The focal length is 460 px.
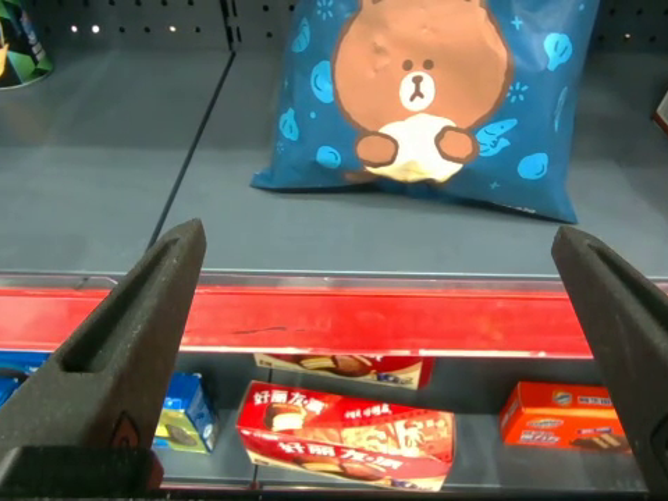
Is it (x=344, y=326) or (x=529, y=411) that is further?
(x=529, y=411)

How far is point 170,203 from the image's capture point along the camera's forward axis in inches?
12.56

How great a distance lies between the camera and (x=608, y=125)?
1.242 ft

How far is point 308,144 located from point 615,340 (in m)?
0.205

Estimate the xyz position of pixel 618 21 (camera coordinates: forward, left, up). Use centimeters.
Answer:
(45.3, -29.1, 23.4)

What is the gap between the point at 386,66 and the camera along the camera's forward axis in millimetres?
229

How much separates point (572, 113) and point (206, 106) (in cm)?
28.6

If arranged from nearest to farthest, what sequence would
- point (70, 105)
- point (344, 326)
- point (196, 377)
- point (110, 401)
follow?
point (110, 401) → point (344, 326) → point (70, 105) → point (196, 377)

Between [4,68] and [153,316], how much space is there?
16.98 inches

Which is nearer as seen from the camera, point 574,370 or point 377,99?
point 377,99

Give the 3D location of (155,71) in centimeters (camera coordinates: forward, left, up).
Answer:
(43.7, 16.8, 16.9)

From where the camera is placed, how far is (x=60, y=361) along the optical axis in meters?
0.077

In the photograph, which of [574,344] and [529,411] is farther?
[529,411]

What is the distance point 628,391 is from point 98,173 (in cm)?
35.2

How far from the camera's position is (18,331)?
28.8 cm

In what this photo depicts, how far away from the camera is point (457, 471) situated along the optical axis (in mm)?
615

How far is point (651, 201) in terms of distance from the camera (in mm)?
313

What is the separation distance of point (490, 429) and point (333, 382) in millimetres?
236

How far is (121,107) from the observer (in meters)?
0.396

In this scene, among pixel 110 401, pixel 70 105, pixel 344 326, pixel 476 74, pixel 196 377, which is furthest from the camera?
pixel 196 377

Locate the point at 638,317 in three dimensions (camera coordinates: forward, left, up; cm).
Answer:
(8.4, -5.8, -1.3)

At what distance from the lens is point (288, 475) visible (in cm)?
60.7

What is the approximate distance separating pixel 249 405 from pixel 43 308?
323 millimetres
